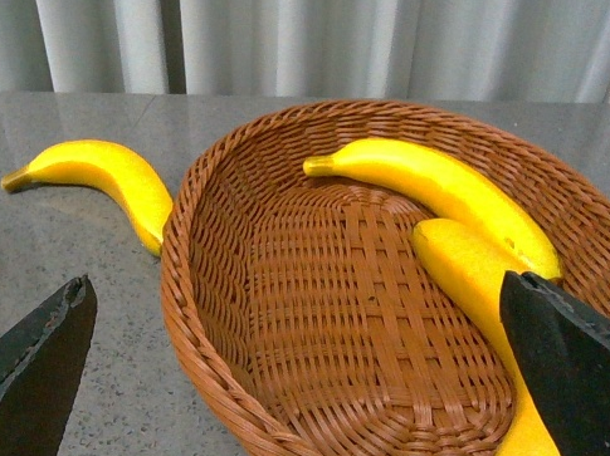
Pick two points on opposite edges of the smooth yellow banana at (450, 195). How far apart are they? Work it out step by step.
Actual span ~ 15.4 cm
Endpoints: (341, 149), (548, 238)
Span in pixels = sqrt((548 - 341)**2 + (238 - 149)**2) = 225 px
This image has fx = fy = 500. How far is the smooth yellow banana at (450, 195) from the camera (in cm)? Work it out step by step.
Depth = focal length * actual span / span in pixels = 500 * 15.4 / 225 = 34.2 cm
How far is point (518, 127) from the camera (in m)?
0.538
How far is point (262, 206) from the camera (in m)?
0.373
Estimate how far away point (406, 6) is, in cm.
57.3
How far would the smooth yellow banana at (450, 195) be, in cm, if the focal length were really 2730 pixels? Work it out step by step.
Depth = focal length * actual span / span in pixels = 2730 * 15.4 / 225 = 186.9 cm
